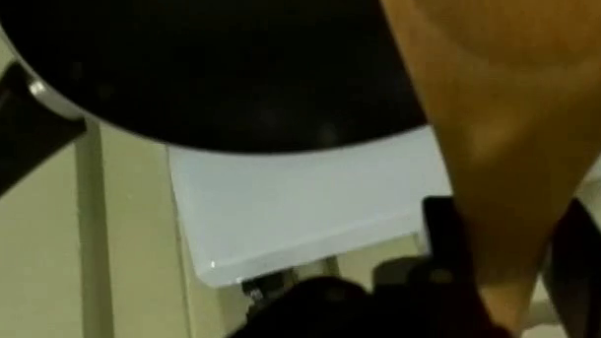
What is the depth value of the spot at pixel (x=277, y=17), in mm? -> 349mm
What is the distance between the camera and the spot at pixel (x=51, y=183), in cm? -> 56.5cm
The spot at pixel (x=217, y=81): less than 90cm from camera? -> yes
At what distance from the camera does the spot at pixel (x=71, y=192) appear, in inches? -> 21.8in
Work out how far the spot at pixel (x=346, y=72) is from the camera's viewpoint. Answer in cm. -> 37.8cm
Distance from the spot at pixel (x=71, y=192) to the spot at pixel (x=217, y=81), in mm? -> 240mm
